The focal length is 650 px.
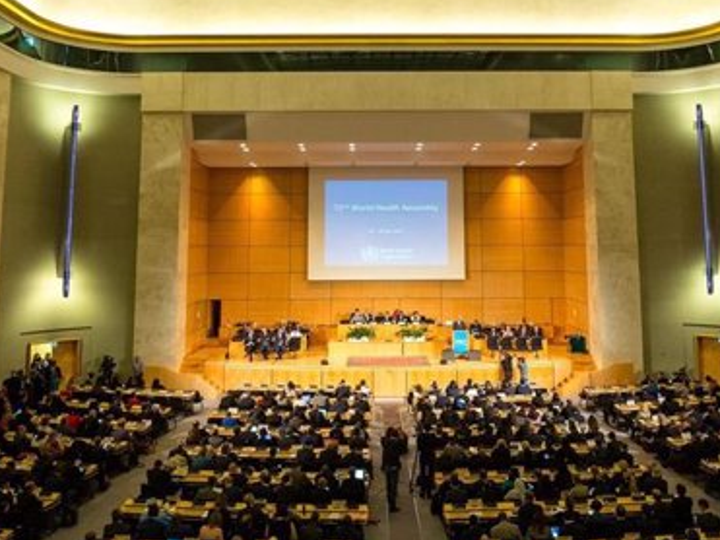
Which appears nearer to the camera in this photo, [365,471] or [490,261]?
[365,471]

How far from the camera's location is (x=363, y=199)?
2634 centimetres

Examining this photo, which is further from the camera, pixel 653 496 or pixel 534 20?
pixel 534 20

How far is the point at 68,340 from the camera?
21548 millimetres

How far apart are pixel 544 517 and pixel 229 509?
457 centimetres

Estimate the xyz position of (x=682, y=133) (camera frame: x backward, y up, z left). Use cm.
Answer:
(-2151, 455, -1084)

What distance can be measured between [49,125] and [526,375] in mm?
17045

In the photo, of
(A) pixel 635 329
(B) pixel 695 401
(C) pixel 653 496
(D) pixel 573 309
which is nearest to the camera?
(C) pixel 653 496

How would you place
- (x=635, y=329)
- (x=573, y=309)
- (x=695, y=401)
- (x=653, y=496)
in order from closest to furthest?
(x=653, y=496), (x=695, y=401), (x=635, y=329), (x=573, y=309)

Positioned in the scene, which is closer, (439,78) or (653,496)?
(653,496)

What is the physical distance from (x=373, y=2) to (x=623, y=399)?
1416 cm

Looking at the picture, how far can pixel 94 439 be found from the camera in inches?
544

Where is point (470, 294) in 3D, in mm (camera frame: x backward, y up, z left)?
(-26880, -1067, -4686)

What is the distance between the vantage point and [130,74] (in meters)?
22.6

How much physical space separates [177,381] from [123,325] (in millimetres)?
2691

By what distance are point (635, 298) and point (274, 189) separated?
1494 centimetres

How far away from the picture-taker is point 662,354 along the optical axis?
2096 centimetres

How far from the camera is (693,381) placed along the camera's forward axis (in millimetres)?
19205

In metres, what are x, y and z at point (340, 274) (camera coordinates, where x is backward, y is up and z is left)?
(-26.25, -0.26, 0.73)

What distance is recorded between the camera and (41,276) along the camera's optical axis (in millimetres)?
20983

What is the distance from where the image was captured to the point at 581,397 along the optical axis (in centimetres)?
1972

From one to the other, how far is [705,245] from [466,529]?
1600 cm

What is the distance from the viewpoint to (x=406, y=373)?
67.6ft
